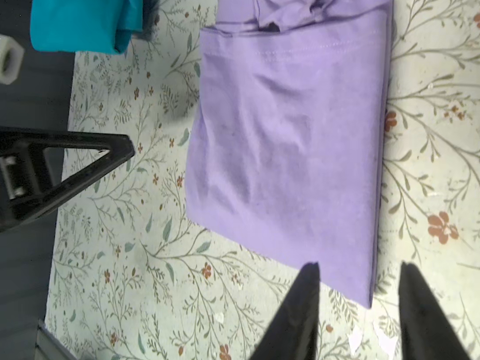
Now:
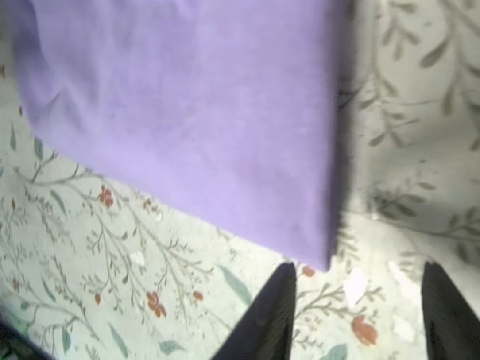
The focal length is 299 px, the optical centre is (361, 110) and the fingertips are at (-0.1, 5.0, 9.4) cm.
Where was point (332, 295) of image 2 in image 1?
[342, 345]
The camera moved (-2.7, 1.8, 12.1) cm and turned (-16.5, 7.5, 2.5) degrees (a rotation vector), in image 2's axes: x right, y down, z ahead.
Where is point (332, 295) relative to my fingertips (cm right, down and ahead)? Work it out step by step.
Same point in image 1: (342, 345)
Lens distortion: small, but non-square pixels can throw off triangulation
Depth ~ 13.0 cm
Right of the camera ~ -1.2 cm
Down from the camera ~ 7.6 cm
From the fingertips = (right, down, depth) - fingertips = (-1.2, 7.6, 13.0) - (-0.1, 5.0, 9.4) = (-1.1, 2.6, 3.6) cm
Between the fingers? no
